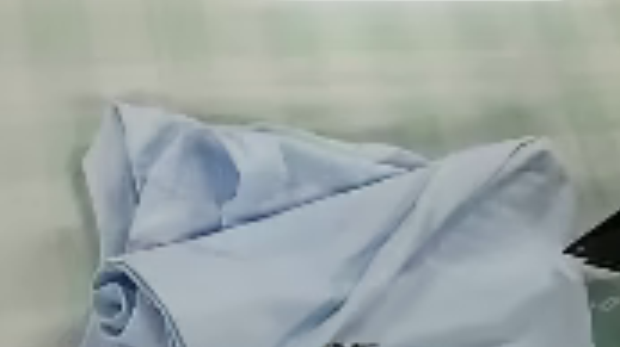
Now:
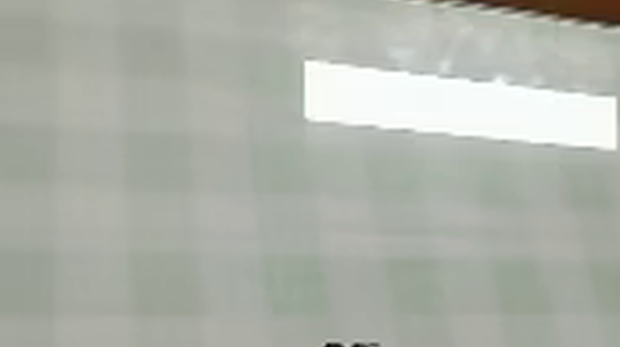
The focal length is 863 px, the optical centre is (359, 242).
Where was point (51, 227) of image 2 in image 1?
out of view
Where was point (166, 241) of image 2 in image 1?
[69, 107]
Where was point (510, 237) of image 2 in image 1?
[400, 76]
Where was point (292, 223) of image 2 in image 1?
[188, 80]
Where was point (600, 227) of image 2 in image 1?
[486, 58]
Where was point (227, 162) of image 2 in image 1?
[120, 28]
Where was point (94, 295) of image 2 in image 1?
[7, 162]
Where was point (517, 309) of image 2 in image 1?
[409, 141]
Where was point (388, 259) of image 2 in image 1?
[284, 105]
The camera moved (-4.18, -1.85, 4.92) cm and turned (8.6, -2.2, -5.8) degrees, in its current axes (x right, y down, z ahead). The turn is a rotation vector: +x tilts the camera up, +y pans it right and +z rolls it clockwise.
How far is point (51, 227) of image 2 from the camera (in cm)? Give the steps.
Same point in image 1: out of view, so can't triangulate
Depth ≈ 47.3 cm
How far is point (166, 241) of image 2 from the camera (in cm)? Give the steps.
Same point in image 1: (69, 107)
Lens distortion: small
With the camera's turn undone = (69, 107) rotated by (-8.6, 2.2, 5.8) degrees = (117, 212)
Disparity in x = 117 - 166 = -49 px
Pixels from centre = 117 - 359 = -242 px
Depth = (focal length × move right - pixels from centre × move ahead) / disparity = (863 × (-4.18) - (-242) × 4.92) / (-49) = (-3607.34 - (-1190.64)) / (-49) = -2416.7 / (-49) = 49.3 cm
